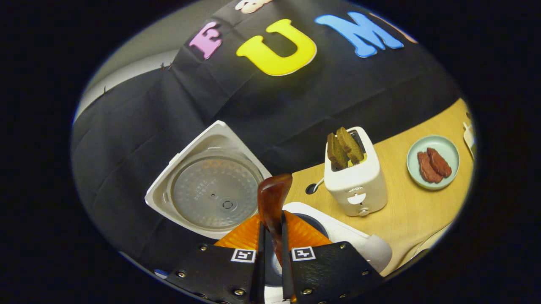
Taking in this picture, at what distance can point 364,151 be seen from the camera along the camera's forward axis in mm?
257

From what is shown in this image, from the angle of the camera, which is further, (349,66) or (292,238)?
(349,66)

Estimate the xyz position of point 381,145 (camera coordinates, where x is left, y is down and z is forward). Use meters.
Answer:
(-0.445, -0.040, 0.419)

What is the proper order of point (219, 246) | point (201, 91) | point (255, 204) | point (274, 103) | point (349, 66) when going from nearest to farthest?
point (219, 246) < point (255, 204) < point (349, 66) < point (274, 103) < point (201, 91)

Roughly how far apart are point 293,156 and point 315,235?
64.3 cm

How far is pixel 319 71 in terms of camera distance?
1.440ft

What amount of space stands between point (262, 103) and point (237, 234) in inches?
24.82

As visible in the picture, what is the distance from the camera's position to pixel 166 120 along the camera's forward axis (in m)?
0.645

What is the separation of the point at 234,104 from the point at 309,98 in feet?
1.285

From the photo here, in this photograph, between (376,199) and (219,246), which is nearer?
(219,246)

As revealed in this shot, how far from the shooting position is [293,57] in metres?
0.433

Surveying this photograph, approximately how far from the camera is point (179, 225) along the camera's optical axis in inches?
19.81

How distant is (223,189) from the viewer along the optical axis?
246mm

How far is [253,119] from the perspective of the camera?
2.227ft

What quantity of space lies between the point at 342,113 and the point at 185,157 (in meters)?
0.590

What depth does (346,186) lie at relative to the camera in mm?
220

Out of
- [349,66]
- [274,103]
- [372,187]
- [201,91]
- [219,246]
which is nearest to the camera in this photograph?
[219,246]

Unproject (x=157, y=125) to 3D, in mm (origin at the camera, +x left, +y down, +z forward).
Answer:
(703, -197, 596)

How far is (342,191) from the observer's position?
0.753ft

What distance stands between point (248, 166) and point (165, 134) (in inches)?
28.37

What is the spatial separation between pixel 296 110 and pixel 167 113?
801 mm

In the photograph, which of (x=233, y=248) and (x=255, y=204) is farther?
(x=255, y=204)

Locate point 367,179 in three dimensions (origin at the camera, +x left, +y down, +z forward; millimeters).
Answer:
(-172, 52, 194)
